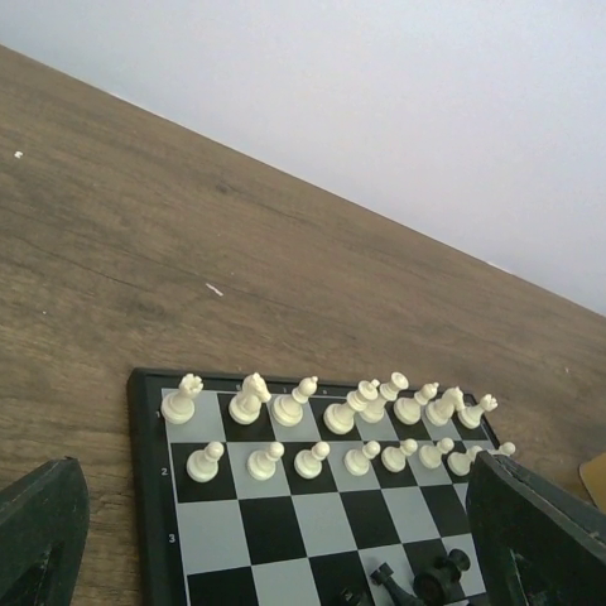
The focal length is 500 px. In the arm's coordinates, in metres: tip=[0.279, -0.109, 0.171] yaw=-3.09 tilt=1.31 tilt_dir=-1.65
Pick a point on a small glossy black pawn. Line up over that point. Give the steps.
Small glossy black pawn: at (384, 575)
Spot straight below the gripper: below the image
Error right in the image ≈ 0.127 m
Error up in the image ≈ 0.047 m
Image right, in the arm's axes = (cos(yaw), sin(yaw)) = (cos(-3.09), sin(-3.09)) = (-0.999, -0.052)
Image up, in the arm's axes = (-sin(yaw), cos(yaw)) = (0.052, -0.999)
Move = error right × image right + error up × image up = 0.127 × (-0.999, -0.052) + 0.047 × (0.052, -0.999) = (-0.124, -0.054) m
New position = tip + move = (0.279, -0.109) + (-0.124, -0.054) = (0.155, -0.163) m
Length of the move = √((-0.124)² + (-0.054)²) = 0.135 m
Already lined up (within 0.02 m)? 0.135 ≥ 0.02, so no
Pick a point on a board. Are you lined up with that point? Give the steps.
Board: at (232, 539)
Spot straight below the gripper: below the image
Error right in the image ≈ 0.048 m
Error up in the image ≈ 0.054 m
Image right, in the arm's axes = (cos(yaw), sin(yaw)) = (cos(-3.09), sin(-3.09)) = (-0.999, -0.052)
Image up, in the arm's axes = (-sin(yaw), cos(yaw)) = (0.052, -0.999)
Move = error right × image right + error up × image up = 0.048 × (-0.999, -0.052) + 0.054 × (0.052, -0.999) = (-0.045, -0.056) m
New position = tip + move = (0.279, -0.109) + (-0.045, -0.056) = (0.234, -0.165) m
Length of the move = √((-0.045)² + (-0.056)²) = 0.072 m
Lined up (within 0.02 m)? 0.072 ≥ 0.02, so no
